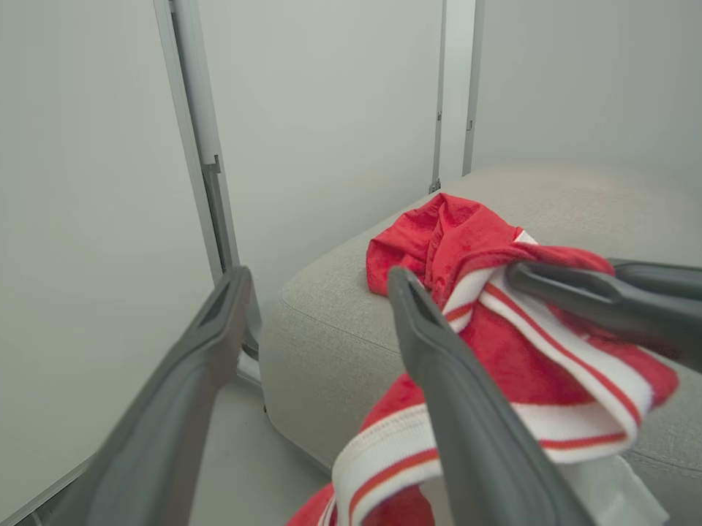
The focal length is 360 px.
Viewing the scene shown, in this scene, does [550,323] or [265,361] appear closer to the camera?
[550,323]

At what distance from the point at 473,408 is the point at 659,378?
0.235ft

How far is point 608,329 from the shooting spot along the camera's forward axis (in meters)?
0.110

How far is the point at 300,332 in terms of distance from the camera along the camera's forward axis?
466 mm

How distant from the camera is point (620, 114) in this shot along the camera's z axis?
1.035 m

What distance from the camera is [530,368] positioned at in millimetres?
112

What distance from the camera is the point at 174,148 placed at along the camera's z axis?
0.577m

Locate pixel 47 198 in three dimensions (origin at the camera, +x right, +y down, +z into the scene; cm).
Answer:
(-40.7, -8.7, 44.2)

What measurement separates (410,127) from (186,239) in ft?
3.029

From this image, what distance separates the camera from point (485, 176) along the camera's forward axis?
927 millimetres

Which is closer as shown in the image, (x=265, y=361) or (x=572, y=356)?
(x=572, y=356)

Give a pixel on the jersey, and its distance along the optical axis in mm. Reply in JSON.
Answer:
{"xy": [542, 366], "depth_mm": 111}

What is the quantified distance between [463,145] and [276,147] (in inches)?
34.69

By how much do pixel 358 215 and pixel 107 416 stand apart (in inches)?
31.71

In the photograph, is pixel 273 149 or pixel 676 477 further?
pixel 273 149

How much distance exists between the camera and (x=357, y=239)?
642 millimetres

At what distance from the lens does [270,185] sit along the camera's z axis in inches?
30.68

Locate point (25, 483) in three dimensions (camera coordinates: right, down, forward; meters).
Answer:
(-0.485, 0.332, 0.487)
